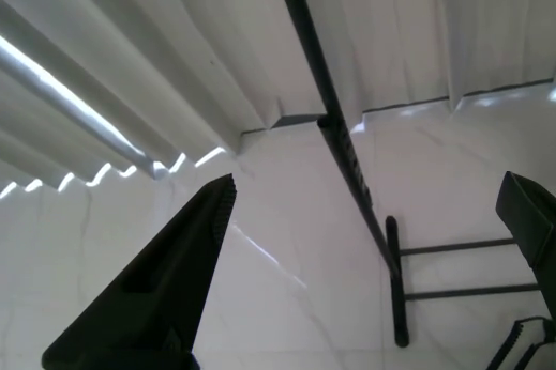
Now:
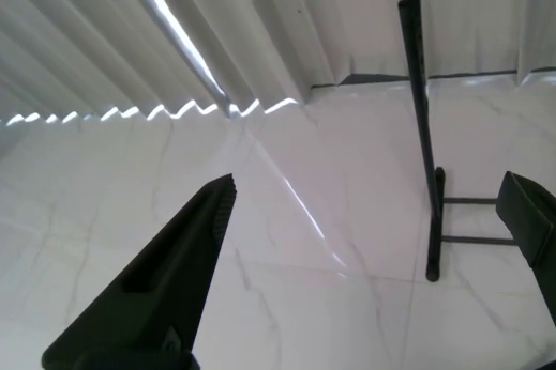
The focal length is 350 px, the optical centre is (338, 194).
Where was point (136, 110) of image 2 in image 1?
[40, 183]
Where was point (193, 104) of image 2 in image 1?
[109, 168]
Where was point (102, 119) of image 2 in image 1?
[1, 196]
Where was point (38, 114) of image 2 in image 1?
out of view
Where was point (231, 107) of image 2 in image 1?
[156, 165]
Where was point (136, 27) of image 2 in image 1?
[15, 99]
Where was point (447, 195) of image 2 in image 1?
[402, 246]
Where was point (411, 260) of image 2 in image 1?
[377, 325]
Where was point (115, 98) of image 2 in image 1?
[11, 174]
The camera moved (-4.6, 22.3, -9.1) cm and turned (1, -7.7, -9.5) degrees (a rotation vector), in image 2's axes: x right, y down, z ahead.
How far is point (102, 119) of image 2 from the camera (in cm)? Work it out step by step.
In image 1: (1, 196)
Lens distortion: small
With the camera's turn undone = (1, 196) rotated by (-1, 7.7, 9.5) degrees = (85, 156)
Parallax in y = 156 - 119 = 37 px
Pixels from centre = 156 - 194 = -38 px
Depth = (focal length * move down - pixels from centre * move ahead) / parallax = (350 * 22.3 - (-38) * (-9.1)) / 37 = (7805 - 345.8) / 37 = 7459.2 / 37 = 201.6 cm
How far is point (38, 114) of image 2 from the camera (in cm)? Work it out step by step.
In image 1: out of view, so can't triangulate
Depth: about 224.4 cm
